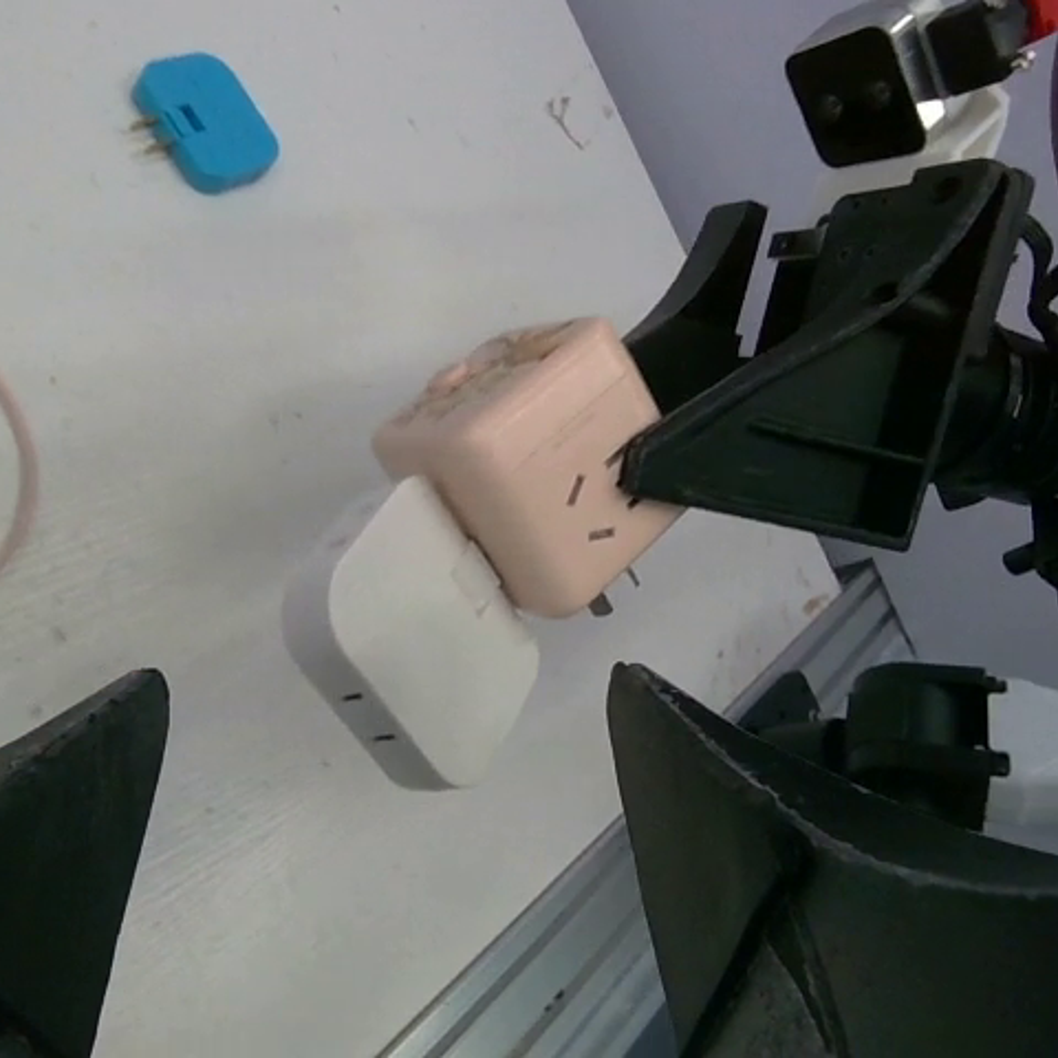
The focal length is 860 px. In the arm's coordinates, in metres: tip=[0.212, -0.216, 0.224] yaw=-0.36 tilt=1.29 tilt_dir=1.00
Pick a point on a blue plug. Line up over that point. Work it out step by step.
Blue plug: at (195, 104)
Going straight down, the gripper lands at: (64, 783)
Gap right in the picture ~ 0.007 m
Gap up in the picture ~ 0.319 m
Picture right, in the arm's axes = (cos(yaw), sin(yaw)) = (cos(-0.36), sin(-0.36)) = (0.936, -0.352)
Picture up, in the arm's axes = (-sin(yaw), cos(yaw)) = (0.352, 0.936)
Move = gap right * picture right + gap up * picture up = 0.007 * (0.936, -0.352) + 0.319 * (0.352, 0.936) = (0.119, 0.296) m
New position = tip + move = (0.212, -0.216) + (0.119, 0.296) = (0.331, 0.080) m
Distance to move = sqrt(0.119**2 + 0.296**2) = 0.319 m
Already lined up (within 0.02 m)? 0.319 >= 0.02, so no
